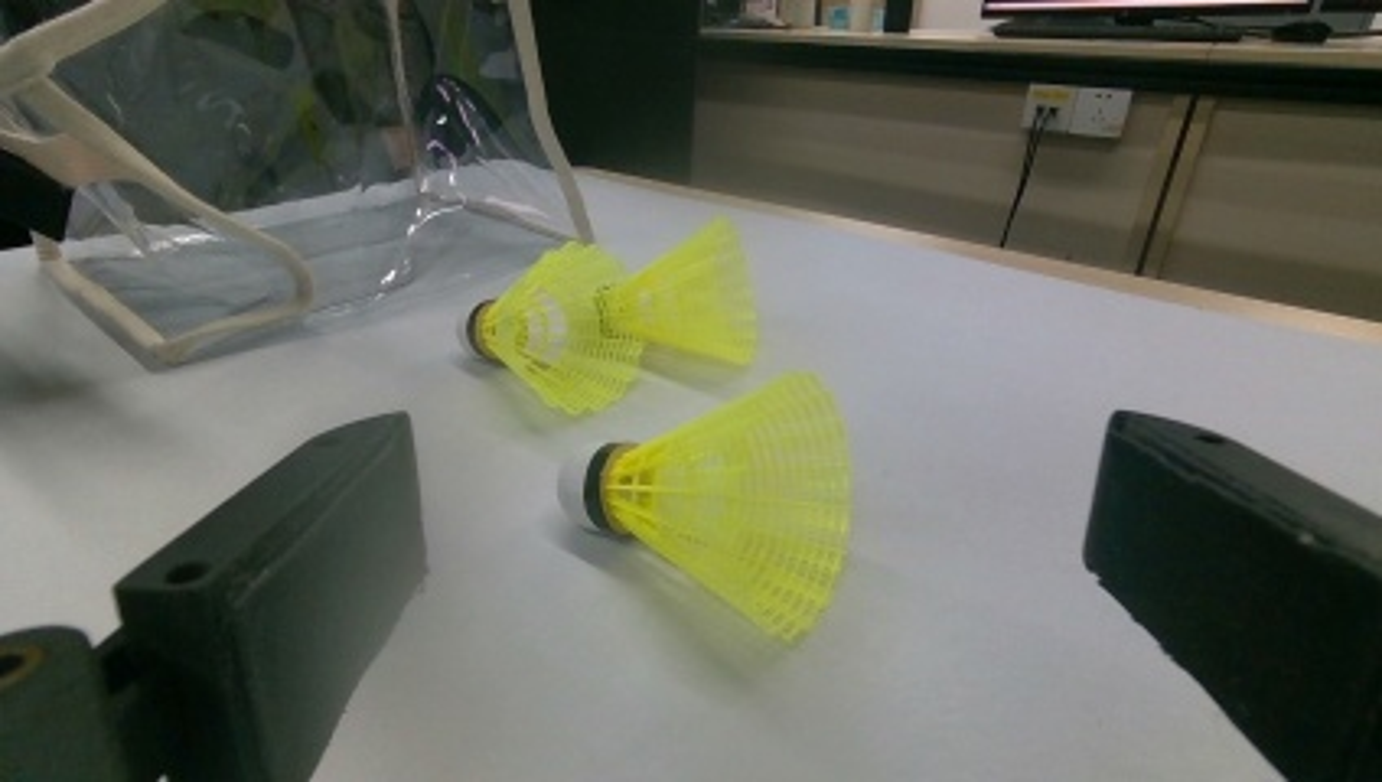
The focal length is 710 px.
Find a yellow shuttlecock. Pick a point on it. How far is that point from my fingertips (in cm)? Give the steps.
Where the fingertips would meet: pixel (745, 444), depth ~ 11.2 cm
Yellow shuttlecock: pixel (754, 526), depth ~ 19.5 cm
Ahead = object depth - fingertip depth = 19.5 - 11.2 = 8.3 cm
Right of the fingertips ~ 0.9 cm
Down from the fingertips ~ 2.9 cm
Total distance = sqrt(ahead**2 + right**2 + down**2) = sqrt(8.3**2 + 0.9**2 + 2.9**2) = 8.8 cm
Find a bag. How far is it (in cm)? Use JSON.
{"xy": [301, 144], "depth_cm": 37.5}
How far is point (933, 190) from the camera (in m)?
1.58
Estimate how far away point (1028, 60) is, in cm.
135.9
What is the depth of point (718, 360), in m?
0.31
